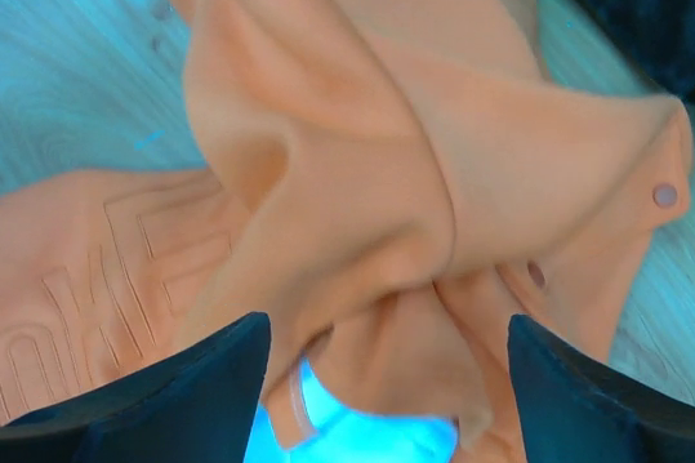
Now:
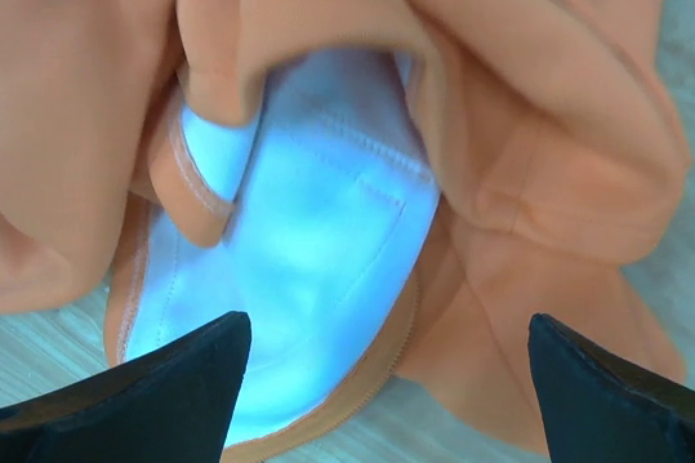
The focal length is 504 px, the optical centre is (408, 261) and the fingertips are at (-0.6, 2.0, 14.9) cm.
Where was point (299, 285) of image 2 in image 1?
out of view
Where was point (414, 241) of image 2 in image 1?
out of view
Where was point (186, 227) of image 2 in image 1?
[278, 433]
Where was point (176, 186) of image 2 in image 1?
[284, 409]
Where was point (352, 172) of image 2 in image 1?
[407, 433]
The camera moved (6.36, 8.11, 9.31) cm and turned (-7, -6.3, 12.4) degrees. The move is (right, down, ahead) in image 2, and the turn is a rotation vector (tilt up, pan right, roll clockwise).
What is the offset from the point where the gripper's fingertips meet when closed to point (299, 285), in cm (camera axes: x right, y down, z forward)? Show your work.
Match in image 1: out of view, so can't triangulate
Depth by eye ≈ 19.1 cm
Right of the camera = (x − centre x) × depth / focal length = (299 − 408) × 19.1 / 504 = -4.1 cm
Down from the camera = (y − centre y) × depth / focal length = (285 − 261) × 19.1 / 504 = 0.9 cm
From the fingertips = (right, down, depth) − fingertips = (-4.1, 0.9, 19.1) − (-0.6, 2.0, 14.9) = (-3.5, -1.1, 4.2) cm
If I closed now, would that point be between the fingertips? no
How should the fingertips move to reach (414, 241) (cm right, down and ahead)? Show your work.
Match in image 1: out of view, so can't triangulate
Depth by eye ≈ 18.8 cm
Right of the camera = (x − centre x) × depth / focal length = (414 − 408) × 18.8 / 504 = 0.2 cm
Down from the camera = (y − centre y) × depth / focal length = (241 − 261) × 18.8 / 504 = -0.7 cm
From the fingertips = (right, down, depth) − fingertips = (0.2, -0.7, 18.8) − (-0.6, 2.0, 14.9) = (0.8, -2.7, 3.9) cm
If I closed now, would that point be between the fingertips? no
